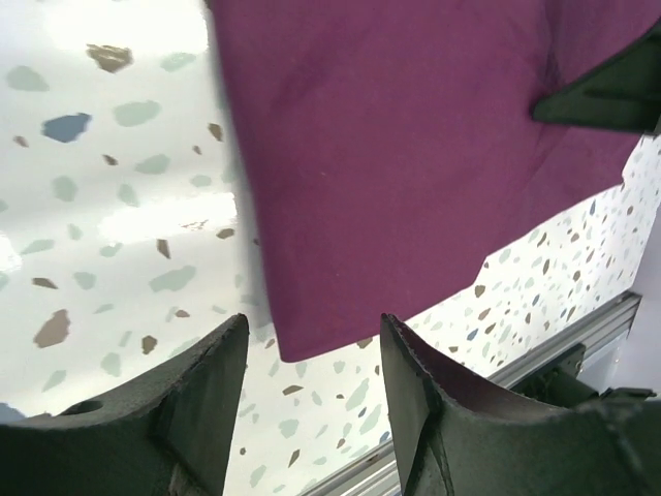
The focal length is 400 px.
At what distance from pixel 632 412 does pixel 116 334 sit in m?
0.24

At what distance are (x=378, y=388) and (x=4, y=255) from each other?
30.5cm

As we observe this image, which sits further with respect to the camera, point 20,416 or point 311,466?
point 311,466

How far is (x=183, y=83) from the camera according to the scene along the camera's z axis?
0.653ft

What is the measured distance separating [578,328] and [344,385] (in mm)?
469

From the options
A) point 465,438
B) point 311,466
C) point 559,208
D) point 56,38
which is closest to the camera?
point 465,438

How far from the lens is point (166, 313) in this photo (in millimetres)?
237

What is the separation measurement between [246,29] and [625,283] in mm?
738

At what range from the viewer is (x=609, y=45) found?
1.305 feet

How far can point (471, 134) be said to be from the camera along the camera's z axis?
0.966ft

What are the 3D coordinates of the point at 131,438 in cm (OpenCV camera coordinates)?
(-3.1, 2.9, 6.1)

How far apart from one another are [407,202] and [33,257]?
0.21 metres

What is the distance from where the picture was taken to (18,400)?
8.16 inches

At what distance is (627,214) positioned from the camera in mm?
581

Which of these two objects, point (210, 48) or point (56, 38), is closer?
point (56, 38)

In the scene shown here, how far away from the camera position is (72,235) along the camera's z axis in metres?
0.20

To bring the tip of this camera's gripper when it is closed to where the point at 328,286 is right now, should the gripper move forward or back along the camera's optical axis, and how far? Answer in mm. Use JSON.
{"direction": "forward", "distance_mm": 109}

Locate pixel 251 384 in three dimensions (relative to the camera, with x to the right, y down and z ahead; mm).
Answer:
(-63, 97, 293)

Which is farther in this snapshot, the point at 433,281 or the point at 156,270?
the point at 433,281

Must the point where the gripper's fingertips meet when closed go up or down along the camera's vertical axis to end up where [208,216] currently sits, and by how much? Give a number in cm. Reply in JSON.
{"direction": "up", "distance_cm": 4.4}

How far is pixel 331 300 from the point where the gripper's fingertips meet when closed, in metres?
0.11

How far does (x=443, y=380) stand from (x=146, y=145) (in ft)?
0.60

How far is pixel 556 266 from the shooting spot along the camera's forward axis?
508mm

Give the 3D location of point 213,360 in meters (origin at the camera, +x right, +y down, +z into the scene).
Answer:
(-0.032, 0.028, 0.102)

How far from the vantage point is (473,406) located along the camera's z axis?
68mm

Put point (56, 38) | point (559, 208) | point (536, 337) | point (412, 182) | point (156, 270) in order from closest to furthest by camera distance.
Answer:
point (56, 38), point (156, 270), point (412, 182), point (559, 208), point (536, 337)

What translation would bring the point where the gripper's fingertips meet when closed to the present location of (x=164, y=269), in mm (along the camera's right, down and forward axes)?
(-89, -14, 79)
